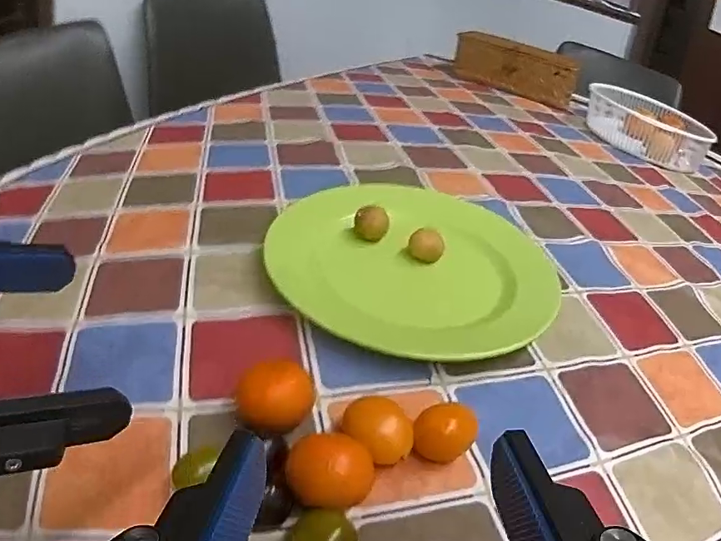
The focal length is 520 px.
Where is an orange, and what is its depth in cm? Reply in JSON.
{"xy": [330, 470], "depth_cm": 20.9}
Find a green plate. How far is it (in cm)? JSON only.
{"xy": [488, 297], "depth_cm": 37.1}
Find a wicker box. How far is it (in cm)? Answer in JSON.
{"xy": [529, 72], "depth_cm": 92.3}
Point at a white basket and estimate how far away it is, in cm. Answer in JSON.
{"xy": [622, 117], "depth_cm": 74.3}
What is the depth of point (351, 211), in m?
0.43
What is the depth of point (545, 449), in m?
0.27
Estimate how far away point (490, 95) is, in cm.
91.9
